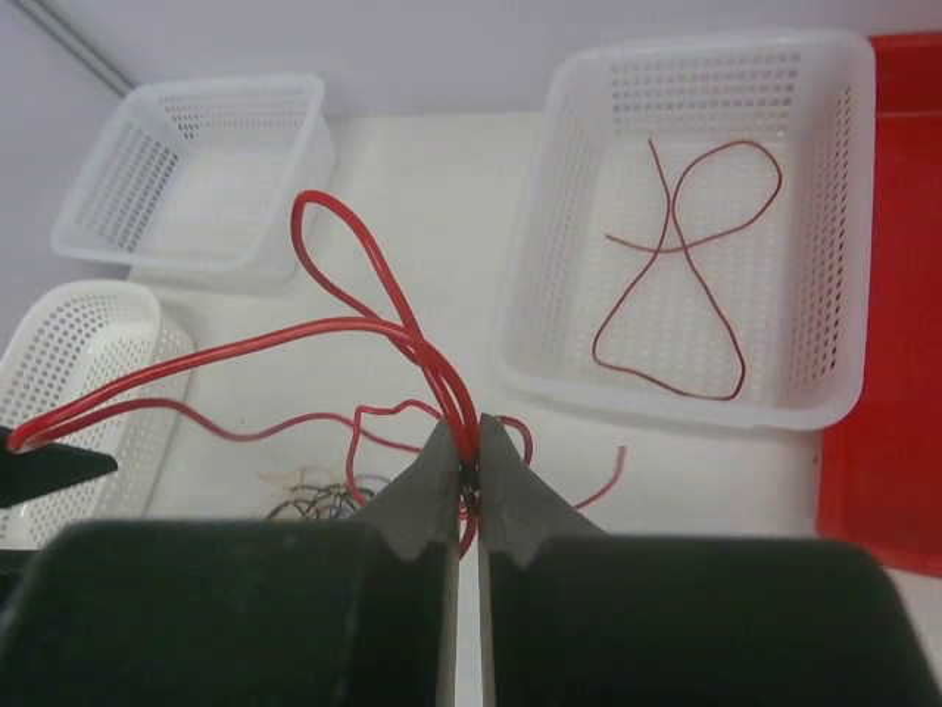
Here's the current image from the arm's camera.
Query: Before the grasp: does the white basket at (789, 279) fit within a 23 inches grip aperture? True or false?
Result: True.
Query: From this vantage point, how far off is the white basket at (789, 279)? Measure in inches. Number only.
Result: 20.0
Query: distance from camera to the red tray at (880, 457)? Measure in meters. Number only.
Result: 0.449
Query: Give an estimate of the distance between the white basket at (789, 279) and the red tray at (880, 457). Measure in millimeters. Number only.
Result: 166
